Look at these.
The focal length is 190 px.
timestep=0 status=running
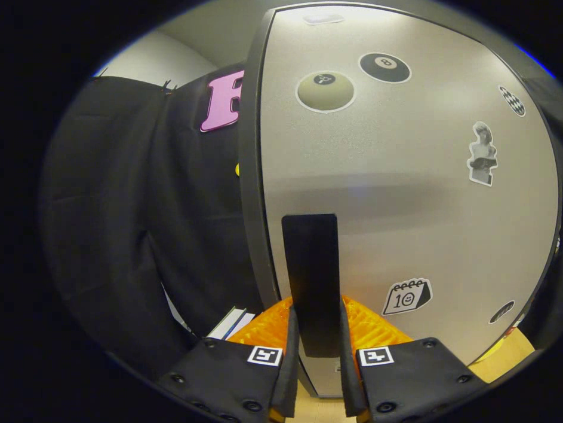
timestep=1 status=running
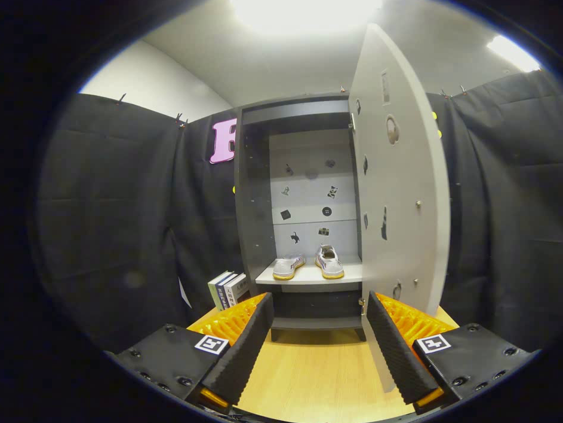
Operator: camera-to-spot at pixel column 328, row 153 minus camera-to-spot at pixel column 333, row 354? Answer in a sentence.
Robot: Measured from the camera, the spot at pixel column 328, row 153 sits behind the spot at pixel column 333, row 354 by 0.274 m.
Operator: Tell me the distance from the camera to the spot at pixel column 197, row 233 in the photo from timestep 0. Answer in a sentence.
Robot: Along the camera's viewing axis, the spot at pixel column 197, row 233 in the photo from timestep 0 is 0.623 m out.
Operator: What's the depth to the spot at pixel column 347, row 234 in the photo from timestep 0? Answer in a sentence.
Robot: The camera depth at the spot at pixel column 347, row 234 in the photo from timestep 0 is 0.125 m.
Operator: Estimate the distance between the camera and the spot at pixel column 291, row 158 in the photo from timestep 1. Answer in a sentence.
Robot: The distance between the lens and the spot at pixel column 291, row 158 in the photo from timestep 1 is 0.787 m.
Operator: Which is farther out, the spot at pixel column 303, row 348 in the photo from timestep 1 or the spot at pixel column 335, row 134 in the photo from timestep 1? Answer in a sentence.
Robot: As for the spot at pixel column 303, row 348 in the photo from timestep 1 and the spot at pixel column 335, row 134 in the photo from timestep 1, the farther away is the spot at pixel column 335, row 134 in the photo from timestep 1.
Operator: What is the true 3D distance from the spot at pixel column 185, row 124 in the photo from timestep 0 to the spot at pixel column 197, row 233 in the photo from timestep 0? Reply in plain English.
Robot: Straight-line distance, the spot at pixel column 185, row 124 in the photo from timestep 0 to the spot at pixel column 197, row 233 in the photo from timestep 0: 0.491 m.
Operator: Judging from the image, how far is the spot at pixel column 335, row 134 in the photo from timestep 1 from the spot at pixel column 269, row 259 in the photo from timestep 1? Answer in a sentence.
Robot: A string stretched from the spot at pixel column 335, row 134 in the photo from timestep 1 to the spot at pixel column 269, row 259 in the photo from timestep 1 would measure 0.647 m.
